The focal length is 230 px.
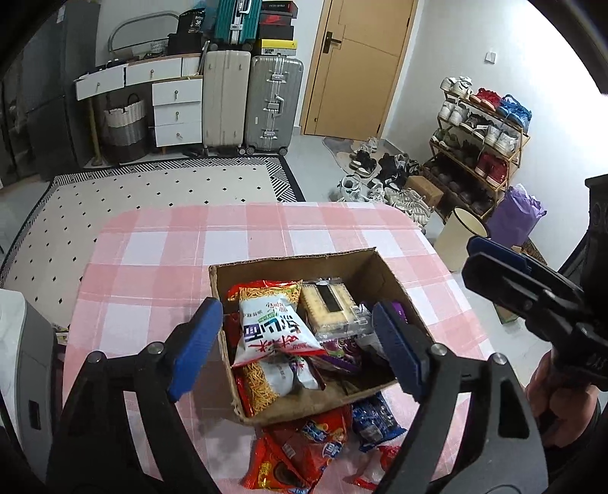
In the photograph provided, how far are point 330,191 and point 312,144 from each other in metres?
1.022

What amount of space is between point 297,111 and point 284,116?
87.8 centimetres

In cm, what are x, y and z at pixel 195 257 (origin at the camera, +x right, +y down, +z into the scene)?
(-20.5, 3.0, 43.6)

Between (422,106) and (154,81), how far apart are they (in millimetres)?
2997

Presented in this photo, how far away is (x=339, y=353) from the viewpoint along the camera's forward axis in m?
0.291

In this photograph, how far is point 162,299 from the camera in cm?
35.2

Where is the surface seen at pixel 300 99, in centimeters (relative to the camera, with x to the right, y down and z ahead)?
(2.8, -172.1, 247.0)

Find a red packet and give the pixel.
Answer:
(304, 452)

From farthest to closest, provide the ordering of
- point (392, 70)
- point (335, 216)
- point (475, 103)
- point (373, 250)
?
point (392, 70) > point (475, 103) > point (335, 216) > point (373, 250)

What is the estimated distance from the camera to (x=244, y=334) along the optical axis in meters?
0.236

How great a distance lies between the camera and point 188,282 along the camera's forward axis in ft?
1.281

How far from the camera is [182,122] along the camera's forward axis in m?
1.706

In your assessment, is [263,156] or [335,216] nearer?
[335,216]

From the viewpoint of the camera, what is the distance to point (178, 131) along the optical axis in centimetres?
175.4

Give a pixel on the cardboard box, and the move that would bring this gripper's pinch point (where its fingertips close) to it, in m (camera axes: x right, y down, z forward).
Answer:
(365,266), offset (0.107, 0.003, 0.232)

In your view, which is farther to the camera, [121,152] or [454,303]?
[121,152]

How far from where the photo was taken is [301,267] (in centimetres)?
32.1

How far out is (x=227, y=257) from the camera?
0.453 meters

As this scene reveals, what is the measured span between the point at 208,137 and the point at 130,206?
0.951m
